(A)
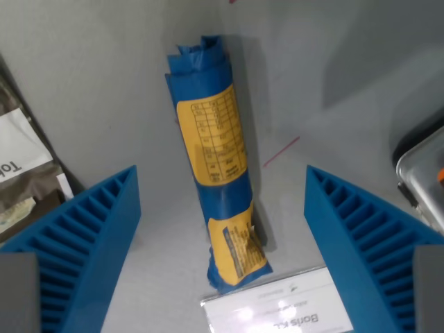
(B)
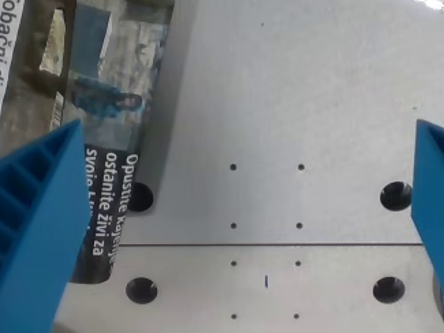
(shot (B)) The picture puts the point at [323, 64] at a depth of 41.1 cm.
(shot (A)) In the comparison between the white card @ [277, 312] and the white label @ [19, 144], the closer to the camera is the white label.
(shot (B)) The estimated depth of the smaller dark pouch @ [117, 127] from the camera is 39.1 cm.
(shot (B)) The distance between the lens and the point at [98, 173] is 39.8 cm.
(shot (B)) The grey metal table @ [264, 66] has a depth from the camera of 41.3 cm.
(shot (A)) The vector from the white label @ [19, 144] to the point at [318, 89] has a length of 18.0 cm.
